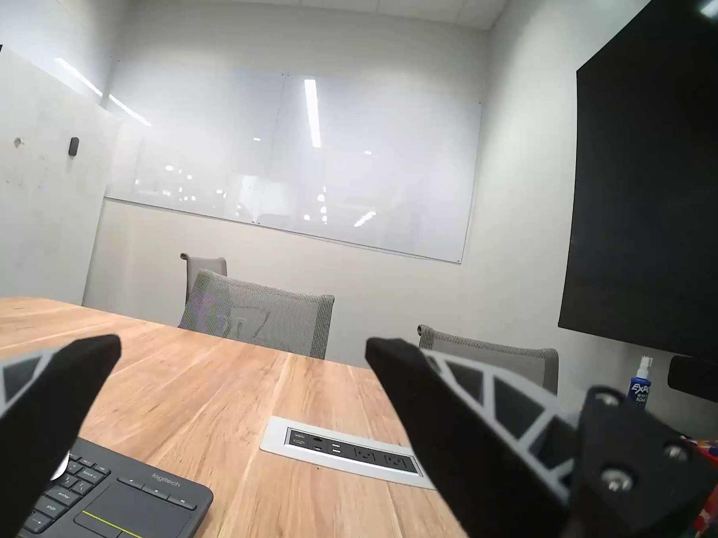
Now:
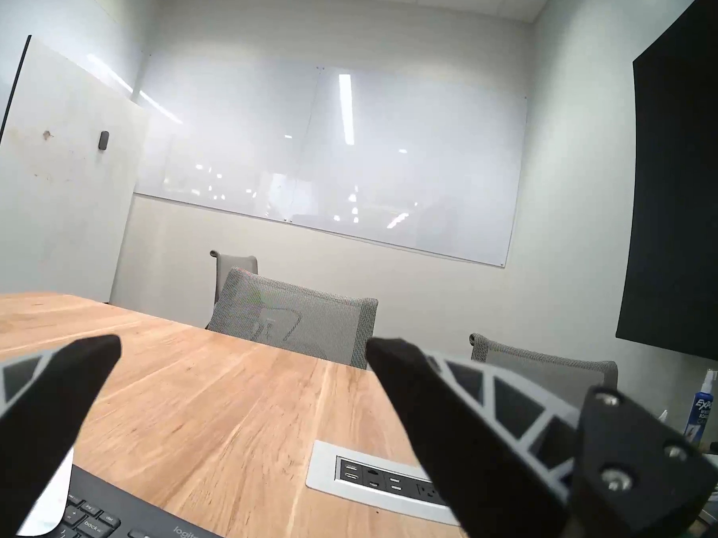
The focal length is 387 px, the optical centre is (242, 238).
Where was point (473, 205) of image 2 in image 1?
[430, 205]
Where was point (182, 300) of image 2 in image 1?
[154, 301]
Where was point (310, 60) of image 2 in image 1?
[276, 67]
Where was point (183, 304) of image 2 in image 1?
[154, 305]
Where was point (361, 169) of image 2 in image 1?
[325, 173]
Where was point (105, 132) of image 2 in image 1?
[75, 138]
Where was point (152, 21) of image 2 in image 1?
[120, 28]
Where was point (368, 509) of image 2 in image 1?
[310, 466]
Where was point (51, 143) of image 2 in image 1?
[22, 150]
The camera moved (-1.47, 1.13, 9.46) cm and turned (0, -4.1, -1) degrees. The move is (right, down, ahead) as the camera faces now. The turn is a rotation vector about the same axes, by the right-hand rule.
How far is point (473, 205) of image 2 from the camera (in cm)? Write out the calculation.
Match in image 1: (430, 205)
Lens distortion: too large to triangulate
Estimated depth ≈ 252.9 cm
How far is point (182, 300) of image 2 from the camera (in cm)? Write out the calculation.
Match in image 1: (154, 301)
Lens distortion: small
Without the rotation = (154, 301) rotated by (0, 4.1, 1) degrees = (182, 299)
Parallax in y = 299 - 300 = -1 px, too small to triangulate
Estimated depth ≈ 309.9 cm
